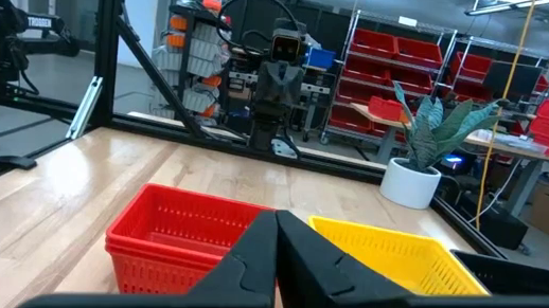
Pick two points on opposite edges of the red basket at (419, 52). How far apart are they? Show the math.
Real span ≈ 42.8 cm
Endpoints: (399, 49), (441, 57)
Span in the image = √((441 − 399)² + (57 − 49)²) = 43 px
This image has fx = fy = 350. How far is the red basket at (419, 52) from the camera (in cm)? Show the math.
Distance = focal length × real span ÷ span in the image = 350 × 42.8 ÷ 43 = 348.4 cm
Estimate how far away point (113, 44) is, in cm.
70.6
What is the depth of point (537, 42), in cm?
379.7
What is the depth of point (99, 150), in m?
0.62
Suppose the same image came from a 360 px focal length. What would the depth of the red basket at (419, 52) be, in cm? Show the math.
Distance = focal length × real span ÷ span in the image = 360 × 42.8 ÷ 43 = 358.3 cm
